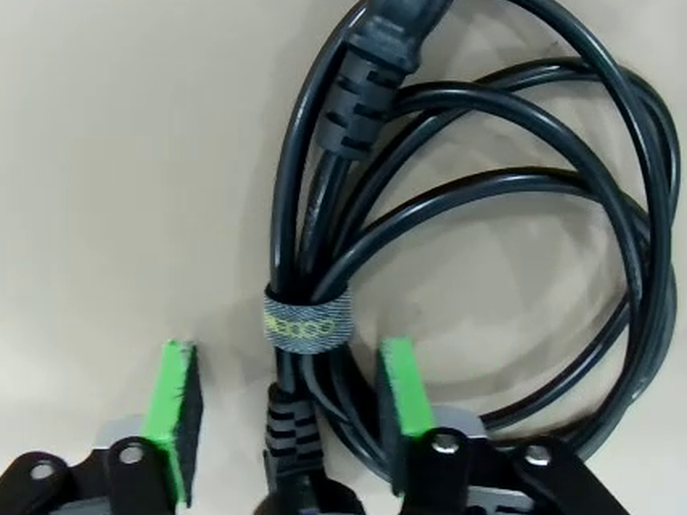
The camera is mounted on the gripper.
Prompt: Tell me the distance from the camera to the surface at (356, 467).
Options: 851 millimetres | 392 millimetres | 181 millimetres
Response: 181 millimetres

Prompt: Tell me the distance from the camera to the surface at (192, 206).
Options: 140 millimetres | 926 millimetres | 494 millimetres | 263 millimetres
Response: 140 millimetres

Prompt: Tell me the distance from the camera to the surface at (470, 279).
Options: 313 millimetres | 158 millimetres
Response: 158 millimetres

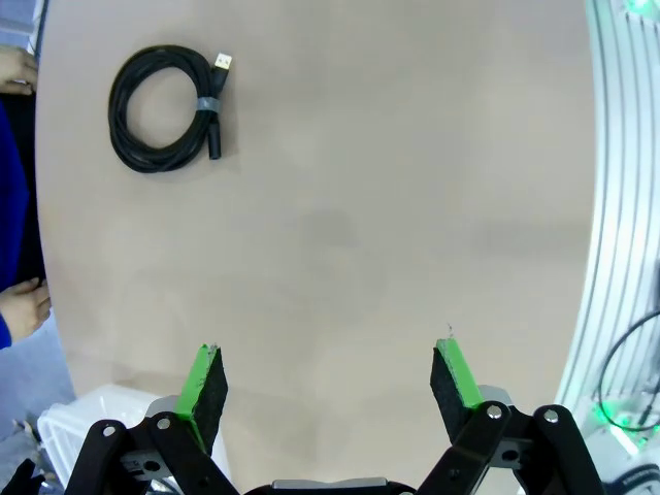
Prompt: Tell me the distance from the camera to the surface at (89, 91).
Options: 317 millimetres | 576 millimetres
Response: 317 millimetres

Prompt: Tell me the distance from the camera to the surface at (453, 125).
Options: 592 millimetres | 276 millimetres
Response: 276 millimetres

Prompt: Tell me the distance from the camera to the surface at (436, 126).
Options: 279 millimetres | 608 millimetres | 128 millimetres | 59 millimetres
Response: 279 millimetres

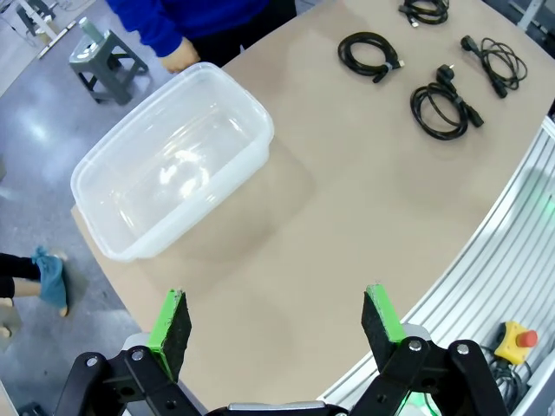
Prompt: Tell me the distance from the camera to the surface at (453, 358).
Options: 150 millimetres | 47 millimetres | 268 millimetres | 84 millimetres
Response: 84 millimetres

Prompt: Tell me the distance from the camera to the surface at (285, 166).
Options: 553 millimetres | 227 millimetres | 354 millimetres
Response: 553 millimetres

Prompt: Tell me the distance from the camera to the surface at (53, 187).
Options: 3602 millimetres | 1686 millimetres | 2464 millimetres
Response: 1686 millimetres

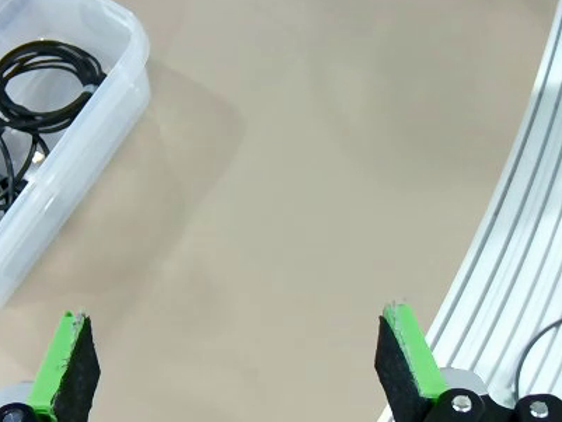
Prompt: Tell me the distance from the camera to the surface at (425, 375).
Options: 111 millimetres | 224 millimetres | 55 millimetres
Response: 111 millimetres

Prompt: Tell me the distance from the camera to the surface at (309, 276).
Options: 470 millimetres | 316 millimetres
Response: 470 millimetres

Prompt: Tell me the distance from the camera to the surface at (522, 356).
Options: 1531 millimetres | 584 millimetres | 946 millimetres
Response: 584 millimetres

